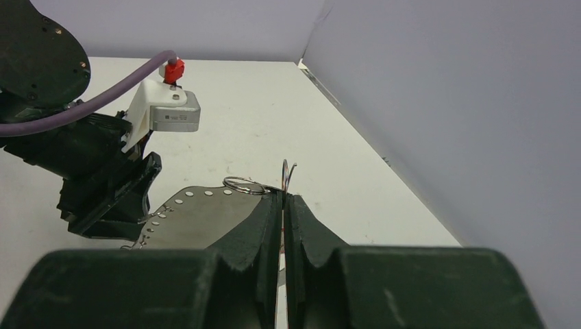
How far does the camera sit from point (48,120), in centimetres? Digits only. 19.6
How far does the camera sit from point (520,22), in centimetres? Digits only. 48.9
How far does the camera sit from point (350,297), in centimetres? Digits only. 3.4
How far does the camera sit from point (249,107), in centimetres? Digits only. 67.4
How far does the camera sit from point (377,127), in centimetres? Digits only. 76.9
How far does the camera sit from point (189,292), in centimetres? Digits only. 3.4
